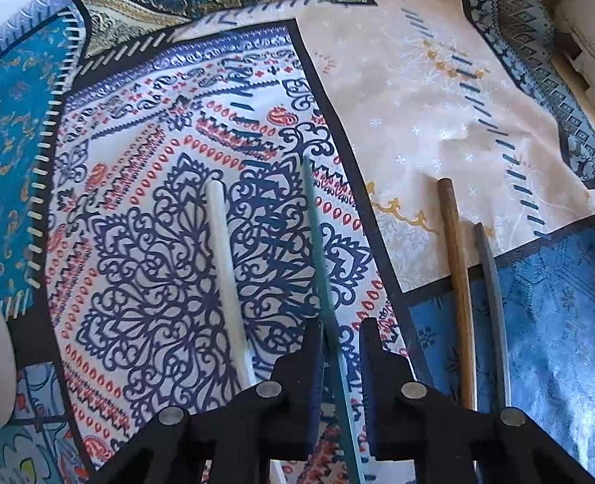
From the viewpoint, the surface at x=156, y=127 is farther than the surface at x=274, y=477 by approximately 0.048 meters.
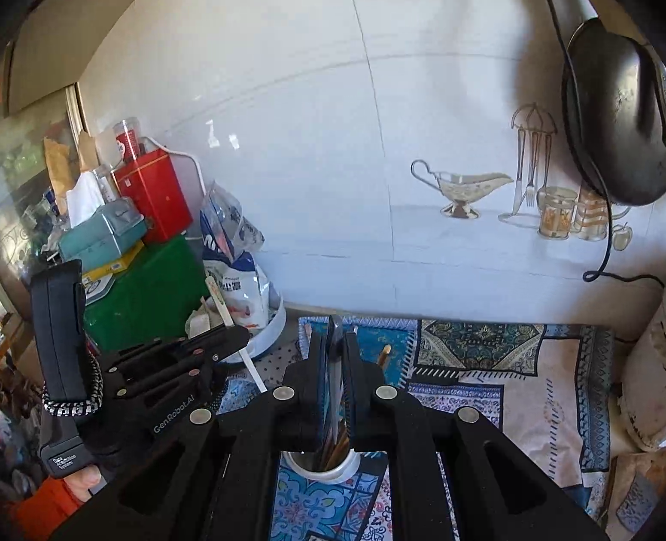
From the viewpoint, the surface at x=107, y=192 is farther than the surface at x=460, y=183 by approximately 0.115 meters.
